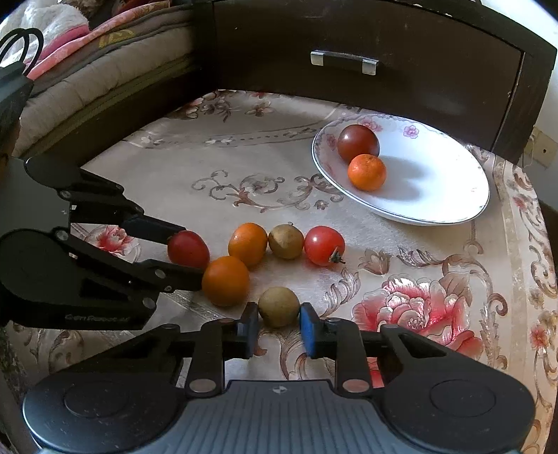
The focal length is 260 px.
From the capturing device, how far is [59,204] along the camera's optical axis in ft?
0.372

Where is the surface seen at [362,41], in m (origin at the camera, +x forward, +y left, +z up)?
(0.268, -0.108, 0.247)

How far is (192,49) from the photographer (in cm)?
40.4

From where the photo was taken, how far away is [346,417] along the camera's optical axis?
1.69 inches

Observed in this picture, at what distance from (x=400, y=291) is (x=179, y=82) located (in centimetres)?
48.2

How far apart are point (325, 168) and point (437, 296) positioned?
0.468ft

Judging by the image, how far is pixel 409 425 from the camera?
36mm

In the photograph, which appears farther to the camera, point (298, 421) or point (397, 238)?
point (397, 238)

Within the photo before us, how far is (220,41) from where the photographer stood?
0.358 metres

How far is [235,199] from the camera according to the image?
247 mm

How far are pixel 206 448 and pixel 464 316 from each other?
7.48 inches

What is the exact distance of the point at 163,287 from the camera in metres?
0.139

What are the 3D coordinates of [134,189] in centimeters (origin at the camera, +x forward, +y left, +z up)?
(26.7, 16.6, 4.6)

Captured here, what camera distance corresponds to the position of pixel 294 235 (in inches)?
7.46

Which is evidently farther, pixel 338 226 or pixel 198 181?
pixel 198 181

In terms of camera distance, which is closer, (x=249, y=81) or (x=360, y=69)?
(x=360, y=69)

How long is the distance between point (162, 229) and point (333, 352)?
5.95 inches

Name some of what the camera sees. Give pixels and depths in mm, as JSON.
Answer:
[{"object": "white porcelain plate", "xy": [438, 194], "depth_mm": 226}, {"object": "round brown fruit", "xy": [279, 306], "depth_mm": 139}]
